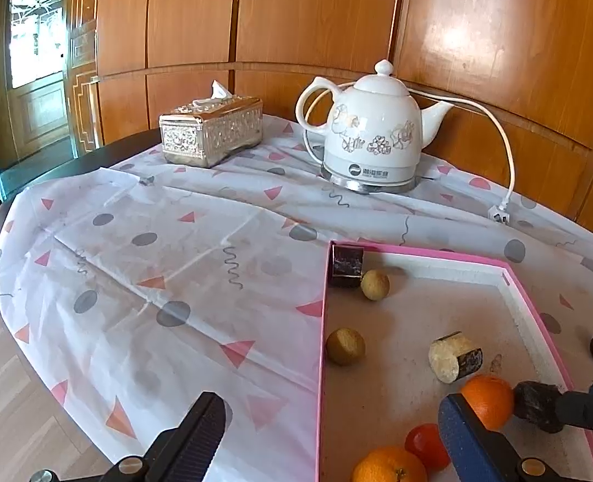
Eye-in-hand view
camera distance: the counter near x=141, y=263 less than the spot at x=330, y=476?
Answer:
No.
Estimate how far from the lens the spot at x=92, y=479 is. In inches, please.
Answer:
About 2.3 in.
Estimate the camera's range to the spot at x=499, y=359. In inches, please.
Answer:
About 8.9 in.
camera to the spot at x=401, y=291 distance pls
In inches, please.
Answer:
Approximately 11.5 in.
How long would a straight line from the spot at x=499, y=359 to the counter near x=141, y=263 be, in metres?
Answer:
I get 0.345 m.
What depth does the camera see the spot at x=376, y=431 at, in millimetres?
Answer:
The depth is 177 mm.
